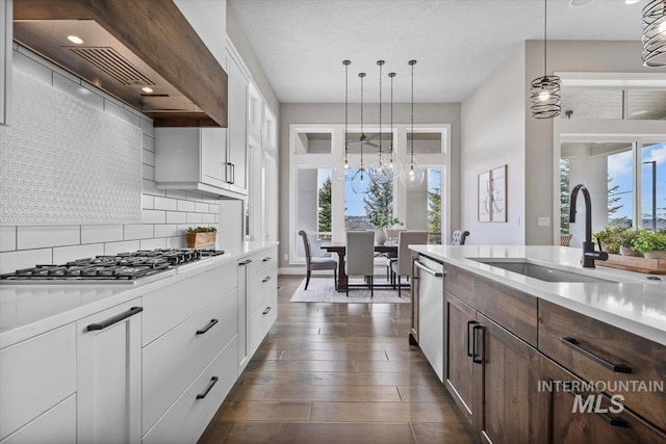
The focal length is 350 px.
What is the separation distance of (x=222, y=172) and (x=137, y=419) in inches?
71.0

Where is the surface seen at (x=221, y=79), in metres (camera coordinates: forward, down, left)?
(2.22, -0.90, 0.71)

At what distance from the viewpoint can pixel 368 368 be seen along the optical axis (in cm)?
252

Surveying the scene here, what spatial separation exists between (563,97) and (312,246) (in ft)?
15.6

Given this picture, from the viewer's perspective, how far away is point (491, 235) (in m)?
5.56

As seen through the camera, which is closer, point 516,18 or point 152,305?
point 152,305

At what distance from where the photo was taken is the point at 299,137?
7.07 meters

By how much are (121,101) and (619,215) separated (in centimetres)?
596

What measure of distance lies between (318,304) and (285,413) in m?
2.49

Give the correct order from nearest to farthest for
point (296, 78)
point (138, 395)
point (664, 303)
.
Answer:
point (664, 303) < point (138, 395) < point (296, 78)

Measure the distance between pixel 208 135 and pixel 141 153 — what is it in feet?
1.40

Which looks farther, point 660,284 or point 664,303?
point 660,284

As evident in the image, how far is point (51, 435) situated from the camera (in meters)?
0.75

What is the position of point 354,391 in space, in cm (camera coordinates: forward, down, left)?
(220, 106, -13)

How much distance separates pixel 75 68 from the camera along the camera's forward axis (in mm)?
1448

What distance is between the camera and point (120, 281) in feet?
3.57

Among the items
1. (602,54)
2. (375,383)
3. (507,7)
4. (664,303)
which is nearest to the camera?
(664,303)

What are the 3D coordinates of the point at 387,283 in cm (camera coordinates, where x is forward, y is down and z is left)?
(600, 105, -93)

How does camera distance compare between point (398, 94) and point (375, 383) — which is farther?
point (398, 94)

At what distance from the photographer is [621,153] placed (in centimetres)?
488

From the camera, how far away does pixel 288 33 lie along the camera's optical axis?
173 inches

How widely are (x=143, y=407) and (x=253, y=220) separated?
166 inches

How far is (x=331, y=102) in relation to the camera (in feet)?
22.5
